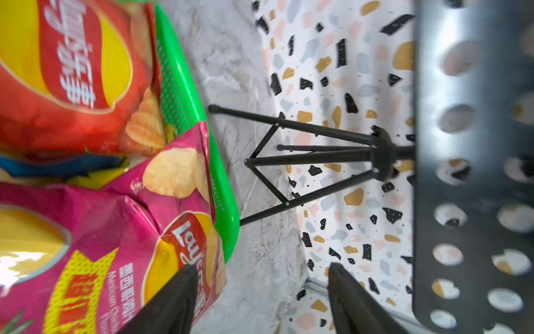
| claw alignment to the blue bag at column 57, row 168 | 20.6cm to the left, then 0.2cm up |
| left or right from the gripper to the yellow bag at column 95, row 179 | left |
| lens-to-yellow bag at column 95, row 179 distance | 20.9cm |
